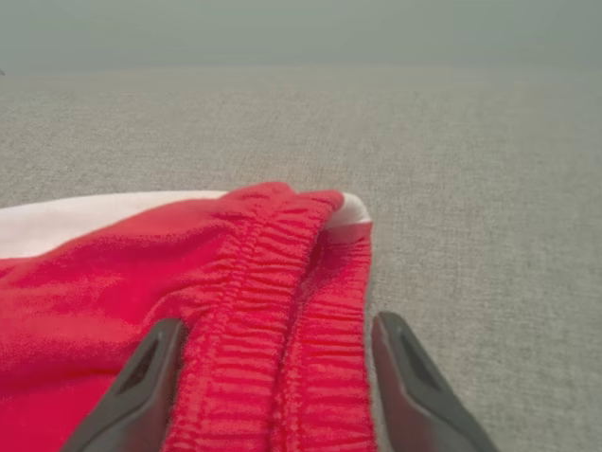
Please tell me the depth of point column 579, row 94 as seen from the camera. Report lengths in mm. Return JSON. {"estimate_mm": 221}
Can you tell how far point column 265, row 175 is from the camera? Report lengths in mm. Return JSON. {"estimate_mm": 186}
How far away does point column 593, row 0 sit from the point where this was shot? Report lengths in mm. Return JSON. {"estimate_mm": 444}
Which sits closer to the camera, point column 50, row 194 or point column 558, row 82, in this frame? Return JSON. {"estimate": "point column 50, row 194"}
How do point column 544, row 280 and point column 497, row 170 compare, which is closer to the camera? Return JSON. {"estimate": "point column 544, row 280"}
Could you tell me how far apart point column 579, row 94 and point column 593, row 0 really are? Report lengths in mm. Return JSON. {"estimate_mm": 300}
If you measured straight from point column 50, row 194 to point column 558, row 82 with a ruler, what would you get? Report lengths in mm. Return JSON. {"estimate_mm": 236}
